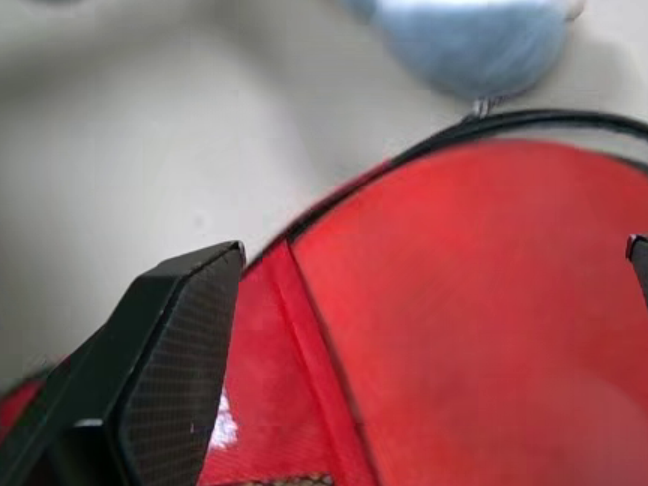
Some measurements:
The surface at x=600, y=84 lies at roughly 27 centimetres from the camera.
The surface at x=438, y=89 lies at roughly 28 centimetres from the camera.
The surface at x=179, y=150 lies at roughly 28 centimetres from the camera.
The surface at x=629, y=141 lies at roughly 24 centimetres from the camera.
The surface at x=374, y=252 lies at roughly 22 centimetres from the camera.
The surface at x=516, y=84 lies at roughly 26 centimetres from the camera.
